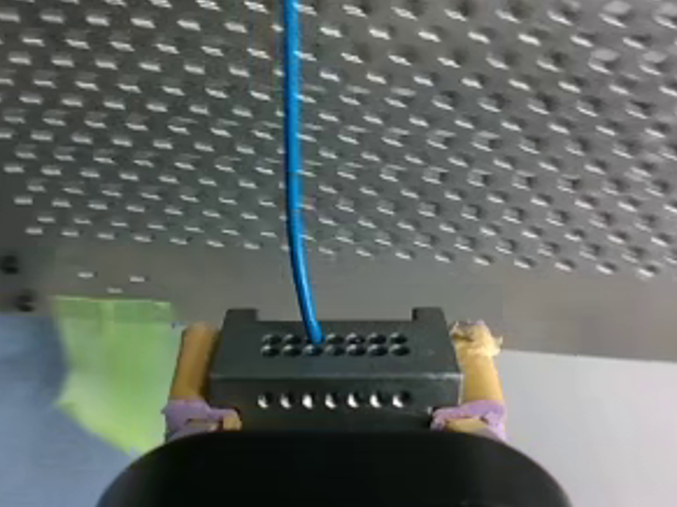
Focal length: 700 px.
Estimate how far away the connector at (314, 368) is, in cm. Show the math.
Actual span ≈ 3.9 cm
Endpoints: (210, 368), (459, 368)
Apparent span = 459 - 210 = 249 px
Distance = focal length × actual span / apparent span = 700 × 3.9 / 249 = 11.0 cm
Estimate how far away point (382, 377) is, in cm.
10.8
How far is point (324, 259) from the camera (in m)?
0.368
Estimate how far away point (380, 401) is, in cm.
11.0
